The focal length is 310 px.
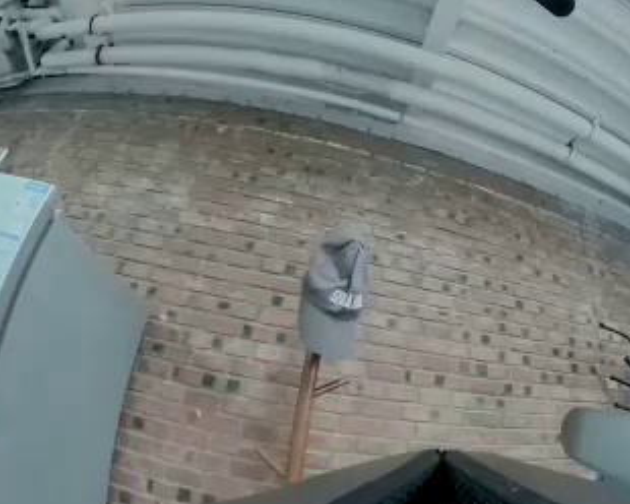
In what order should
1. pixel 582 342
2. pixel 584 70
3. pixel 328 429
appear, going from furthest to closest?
1. pixel 584 70
2. pixel 582 342
3. pixel 328 429

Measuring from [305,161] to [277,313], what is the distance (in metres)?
0.688

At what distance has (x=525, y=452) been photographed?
756 mm

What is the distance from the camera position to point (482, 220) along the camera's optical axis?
1269 mm

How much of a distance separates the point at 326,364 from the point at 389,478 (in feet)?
3.047

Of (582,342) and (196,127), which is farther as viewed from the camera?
(196,127)

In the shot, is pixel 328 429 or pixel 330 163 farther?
pixel 330 163

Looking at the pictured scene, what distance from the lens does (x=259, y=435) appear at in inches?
33.75

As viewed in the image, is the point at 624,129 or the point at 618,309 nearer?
the point at 618,309

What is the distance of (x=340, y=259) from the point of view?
0.609 meters

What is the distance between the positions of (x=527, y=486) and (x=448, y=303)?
3.616ft

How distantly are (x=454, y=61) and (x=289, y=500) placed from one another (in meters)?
1.415

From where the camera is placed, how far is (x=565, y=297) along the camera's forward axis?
106.8cm

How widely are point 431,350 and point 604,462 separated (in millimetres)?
997

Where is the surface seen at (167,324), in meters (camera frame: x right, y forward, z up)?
(-0.491, 1.031, -0.217)

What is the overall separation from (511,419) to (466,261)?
0.667m

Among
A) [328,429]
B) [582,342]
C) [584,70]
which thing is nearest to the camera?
[328,429]

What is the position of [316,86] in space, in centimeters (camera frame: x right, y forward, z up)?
(-3.2, 139.1, 74.5)

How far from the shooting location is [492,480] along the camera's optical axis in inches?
2.42

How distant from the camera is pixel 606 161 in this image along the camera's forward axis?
3.867 feet

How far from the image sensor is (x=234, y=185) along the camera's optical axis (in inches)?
51.59

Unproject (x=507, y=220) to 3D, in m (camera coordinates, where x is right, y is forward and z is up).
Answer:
(0.894, 1.280, 0.183)

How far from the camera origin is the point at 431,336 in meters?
0.996
